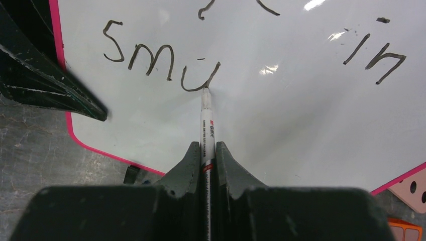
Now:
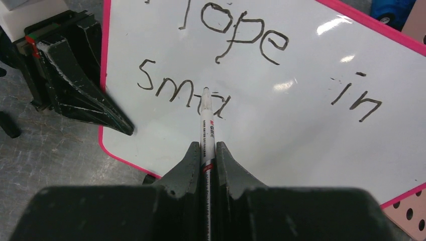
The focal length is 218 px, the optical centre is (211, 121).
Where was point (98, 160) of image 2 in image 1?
[72, 153]
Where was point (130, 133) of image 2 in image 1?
[104, 119]
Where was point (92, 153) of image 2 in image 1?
[64, 146]
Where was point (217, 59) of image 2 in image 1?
[201, 14]
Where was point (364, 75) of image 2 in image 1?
[388, 21]
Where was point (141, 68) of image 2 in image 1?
[106, 32]
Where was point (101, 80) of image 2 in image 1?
[58, 54]
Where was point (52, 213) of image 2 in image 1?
on the gripper
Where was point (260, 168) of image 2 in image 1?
[259, 149]
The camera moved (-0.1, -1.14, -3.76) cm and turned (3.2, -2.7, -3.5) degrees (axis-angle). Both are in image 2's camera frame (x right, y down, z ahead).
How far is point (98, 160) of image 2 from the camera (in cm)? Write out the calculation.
Match in image 1: (72, 153)
Lens distortion: small
Without the rotation = (72, 153) rotated by (-3.2, 2.7, 3.5) degrees = (83, 156)
Parallax in x = 83 - 98 = -15 px
Pixels from centre = 83 - 211 = -128 px
Depth = (focal length · move right - pixels from centre · move ahead) / parallax = (218 · (-0.1) - (-128) · (-3.76)) / (-15) = (-21.8 - 481.28) / (-15) = -503.08 / (-15) = 33.5 cm
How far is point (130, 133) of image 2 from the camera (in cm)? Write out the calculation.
Match in image 1: (104, 119)
Lens distortion: small
Without the rotation = (104, 119) rotated by (-3.2, 2.7, 3.5) degrees = (116, 125)
Parallax in x = 116 - 130 = -14 px
Pixels from centre = 116 - 211 = -95 px
Depth = (focal length · move right - pixels from centre · move ahead) / parallax = (218 · (-0.1) - (-95) · (-3.76)) / (-14) = (-21.8 - 357.2) / (-14) = -379 / (-14) = 27.1 cm
